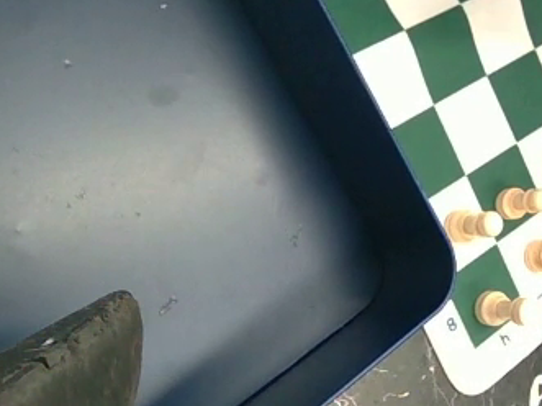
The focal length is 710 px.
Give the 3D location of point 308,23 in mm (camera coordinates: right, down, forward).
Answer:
(14, -65, 260)

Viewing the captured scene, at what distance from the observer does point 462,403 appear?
1.059ft

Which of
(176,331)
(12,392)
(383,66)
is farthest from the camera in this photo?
(383,66)

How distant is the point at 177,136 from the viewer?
0.282m

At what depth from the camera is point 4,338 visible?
0.833ft

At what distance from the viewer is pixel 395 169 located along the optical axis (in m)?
0.261

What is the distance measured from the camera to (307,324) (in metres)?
0.295

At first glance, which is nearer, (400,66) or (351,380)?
(351,380)

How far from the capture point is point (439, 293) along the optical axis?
0.260 metres

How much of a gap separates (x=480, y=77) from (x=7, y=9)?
0.210m

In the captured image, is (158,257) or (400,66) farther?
(400,66)

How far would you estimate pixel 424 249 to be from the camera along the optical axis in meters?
0.273

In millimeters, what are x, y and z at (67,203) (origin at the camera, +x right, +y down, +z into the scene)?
(-72, 1, 265)

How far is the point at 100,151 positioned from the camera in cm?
27.1

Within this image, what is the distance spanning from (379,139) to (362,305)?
0.266 ft

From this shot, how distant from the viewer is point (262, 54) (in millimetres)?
298

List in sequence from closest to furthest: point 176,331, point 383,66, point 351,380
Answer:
point 351,380 → point 176,331 → point 383,66

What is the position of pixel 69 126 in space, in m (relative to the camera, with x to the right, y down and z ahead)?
(-0.072, -0.027, 0.268)

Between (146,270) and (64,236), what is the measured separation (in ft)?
0.104

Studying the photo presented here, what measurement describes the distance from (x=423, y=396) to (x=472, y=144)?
12.2cm

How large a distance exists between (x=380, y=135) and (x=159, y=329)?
0.363ft

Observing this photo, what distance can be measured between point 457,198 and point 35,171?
0.185 m

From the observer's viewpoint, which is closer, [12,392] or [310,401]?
[12,392]
